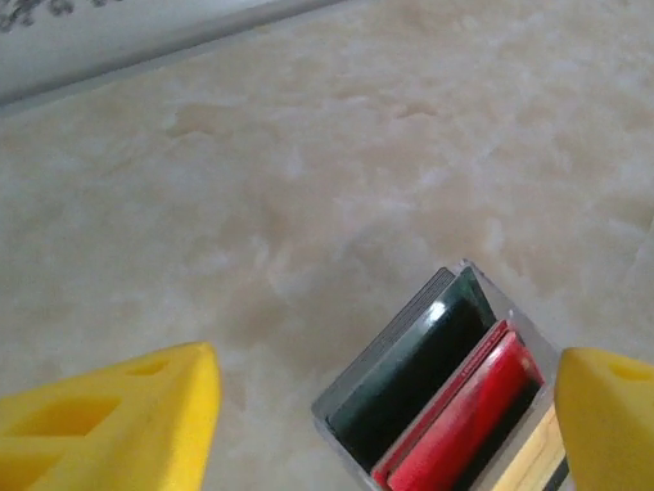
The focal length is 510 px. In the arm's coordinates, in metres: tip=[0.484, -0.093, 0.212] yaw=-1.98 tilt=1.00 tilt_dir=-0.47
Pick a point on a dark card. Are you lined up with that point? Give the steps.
Dark card: pixel (411, 382)
Spot straight below the gripper: (355, 436)
Offset right in the image: about 0.024 m
Offset up in the image: about 0.022 m
Image right, in the arm's axes = (cos(yaw), sin(yaw)) = (cos(-1.98), sin(-1.98)) = (-0.398, -0.917)
Image up, in the arm's axes = (-sin(yaw), cos(yaw)) = (0.917, -0.398)
Move = offset right * image right + offset up * image up = 0.024 * (-0.398, -0.917) + 0.022 * (0.917, -0.398) = (0.011, -0.031) m
Goal = tip + move = (0.484, -0.093) + (0.011, -0.031) = (0.495, -0.124) m
Length of the move = sqrt(0.011^2 + (-0.031)^2) = 0.033 m
Lined up (within 0.02 m)? 0.033 >= 0.02, so no
